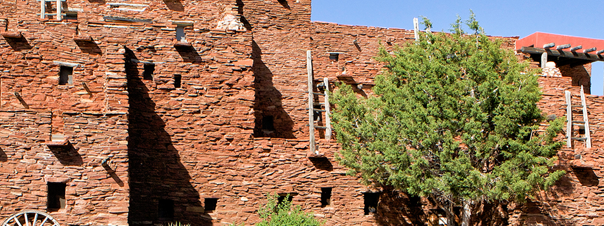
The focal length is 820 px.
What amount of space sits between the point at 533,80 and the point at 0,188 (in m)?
12.9

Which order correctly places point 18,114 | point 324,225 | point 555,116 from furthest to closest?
point 555,116
point 324,225
point 18,114

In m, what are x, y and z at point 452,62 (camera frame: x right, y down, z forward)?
(3.80, -1.26, 20.83)

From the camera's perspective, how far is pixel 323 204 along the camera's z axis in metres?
21.9

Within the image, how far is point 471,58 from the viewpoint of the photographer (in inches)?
802

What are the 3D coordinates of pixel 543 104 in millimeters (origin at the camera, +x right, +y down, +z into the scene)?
(7828, -259, 26718)

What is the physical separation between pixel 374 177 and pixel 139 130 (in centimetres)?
640

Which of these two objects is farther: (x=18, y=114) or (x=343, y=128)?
(x=343, y=128)

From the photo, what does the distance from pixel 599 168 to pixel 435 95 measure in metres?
4.78

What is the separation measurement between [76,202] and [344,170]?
713 centimetres

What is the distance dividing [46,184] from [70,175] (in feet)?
1.87

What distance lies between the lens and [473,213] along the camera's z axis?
21.8 metres

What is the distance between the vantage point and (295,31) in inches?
1046

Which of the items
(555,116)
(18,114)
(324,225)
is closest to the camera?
(18,114)

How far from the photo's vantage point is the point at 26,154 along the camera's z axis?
18.2 meters

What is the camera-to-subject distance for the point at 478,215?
21800 millimetres

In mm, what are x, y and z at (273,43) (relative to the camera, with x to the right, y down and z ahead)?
(-912, -2198, 26107)

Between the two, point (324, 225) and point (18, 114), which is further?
point (324, 225)

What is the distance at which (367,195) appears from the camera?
2241 cm

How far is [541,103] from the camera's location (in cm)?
2677

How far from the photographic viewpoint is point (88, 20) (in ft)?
81.1

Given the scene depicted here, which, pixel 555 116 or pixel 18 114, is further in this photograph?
pixel 555 116

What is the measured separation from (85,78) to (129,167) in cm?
284
